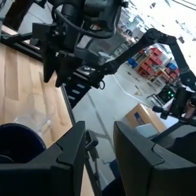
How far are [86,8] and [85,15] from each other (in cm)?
1.3

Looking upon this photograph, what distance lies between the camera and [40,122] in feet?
1.589

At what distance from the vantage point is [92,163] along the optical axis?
507 mm

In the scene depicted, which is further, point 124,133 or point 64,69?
point 64,69

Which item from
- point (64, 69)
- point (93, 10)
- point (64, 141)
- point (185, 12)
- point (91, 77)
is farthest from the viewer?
point (185, 12)

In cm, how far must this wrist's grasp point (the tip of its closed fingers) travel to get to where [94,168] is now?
42.7

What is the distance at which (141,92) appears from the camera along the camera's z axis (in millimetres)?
5106

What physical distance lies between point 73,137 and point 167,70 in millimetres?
5630

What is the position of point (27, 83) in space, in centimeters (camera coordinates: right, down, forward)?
(-23.7, -4.8, 57.6)

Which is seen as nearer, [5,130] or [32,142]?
[5,130]

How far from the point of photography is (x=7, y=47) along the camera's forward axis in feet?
2.134

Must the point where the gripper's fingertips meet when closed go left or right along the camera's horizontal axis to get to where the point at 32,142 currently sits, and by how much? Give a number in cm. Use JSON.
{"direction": "left", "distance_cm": 12.6}

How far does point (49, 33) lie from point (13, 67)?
0.279 metres

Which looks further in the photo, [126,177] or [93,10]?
[93,10]

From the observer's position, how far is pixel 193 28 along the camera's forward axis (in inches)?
162.36

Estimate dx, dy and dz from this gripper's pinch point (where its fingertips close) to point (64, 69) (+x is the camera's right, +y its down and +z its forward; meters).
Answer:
(-0.088, -0.091, 0.324)

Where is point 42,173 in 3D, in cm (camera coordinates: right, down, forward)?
(-1.1, 1.5, 3.4)

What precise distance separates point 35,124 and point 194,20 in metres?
4.658

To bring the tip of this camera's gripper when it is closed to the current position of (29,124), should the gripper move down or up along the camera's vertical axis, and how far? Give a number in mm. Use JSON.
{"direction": "down", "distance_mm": 49}

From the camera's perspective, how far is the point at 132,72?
5.788 m

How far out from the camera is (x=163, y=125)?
3.165 meters

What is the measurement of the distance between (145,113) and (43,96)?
2.720 meters

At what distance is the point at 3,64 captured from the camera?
0.554 m

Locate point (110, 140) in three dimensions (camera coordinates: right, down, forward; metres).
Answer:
(0.167, 0.569, 2.388)

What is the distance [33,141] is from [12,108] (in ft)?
0.574

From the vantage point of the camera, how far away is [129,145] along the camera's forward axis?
7.6 cm

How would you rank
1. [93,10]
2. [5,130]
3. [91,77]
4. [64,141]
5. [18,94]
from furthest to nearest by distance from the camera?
[91,77], [18,94], [93,10], [5,130], [64,141]
